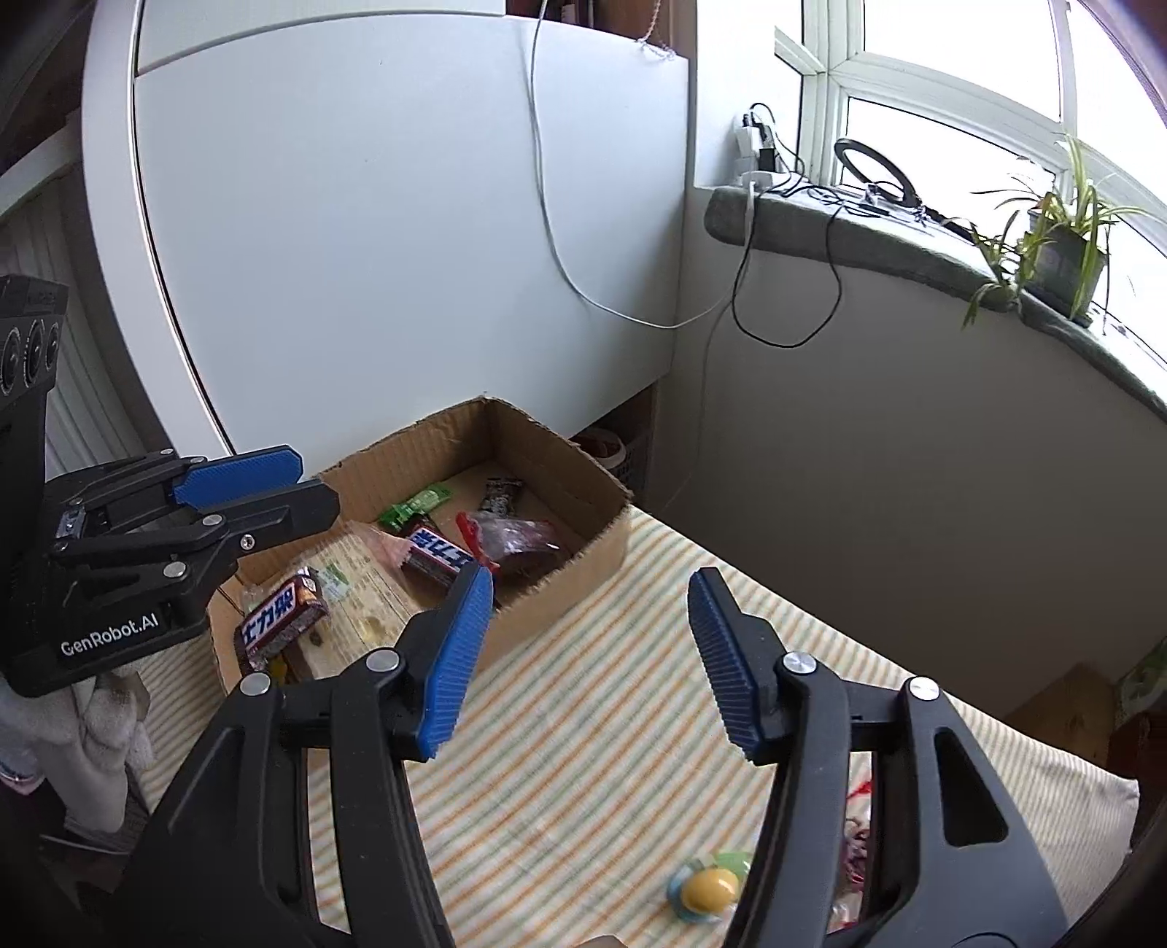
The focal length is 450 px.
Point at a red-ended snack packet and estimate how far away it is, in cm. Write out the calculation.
Position in the image: (508, 545)
Opposite edges: (464, 539), (562, 554)
Size in the image = √((562 − 464)² + (554 − 539)²) = 99 px
True size ≈ 6.1 cm
Depth = focal length × true size / size in the image = 450 × 6.1 / 99 = 27.7 cm
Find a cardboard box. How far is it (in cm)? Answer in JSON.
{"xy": [480, 439], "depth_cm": 36.6}
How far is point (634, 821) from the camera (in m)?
0.17
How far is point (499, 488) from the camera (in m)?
0.34
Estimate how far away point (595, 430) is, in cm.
79.4
